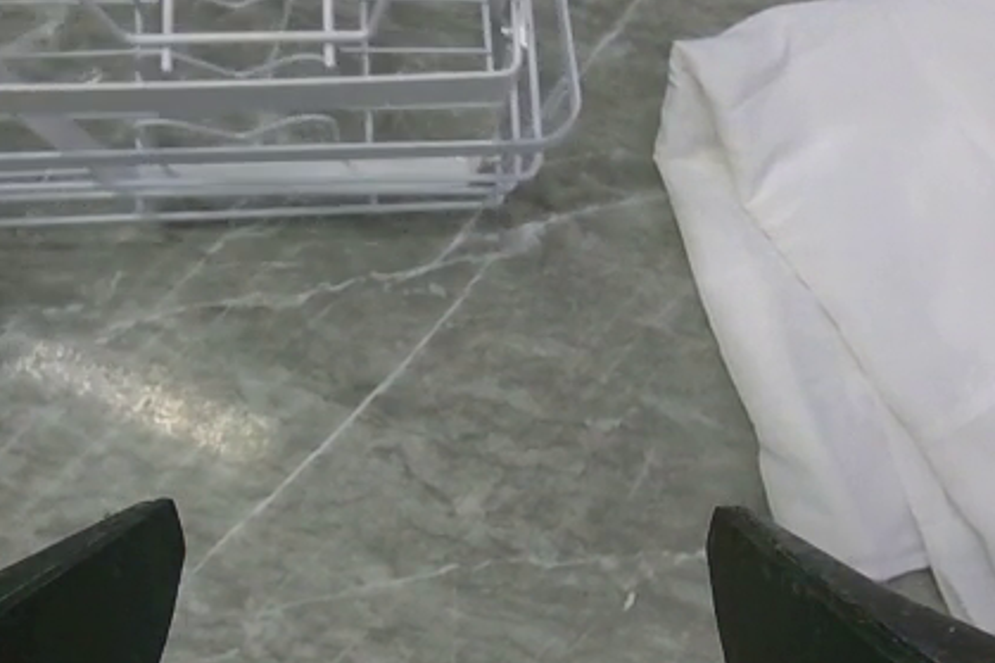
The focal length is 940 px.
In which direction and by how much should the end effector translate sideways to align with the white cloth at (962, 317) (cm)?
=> right by 24.6 cm
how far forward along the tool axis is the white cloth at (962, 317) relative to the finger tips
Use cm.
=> approx. 24.9 cm
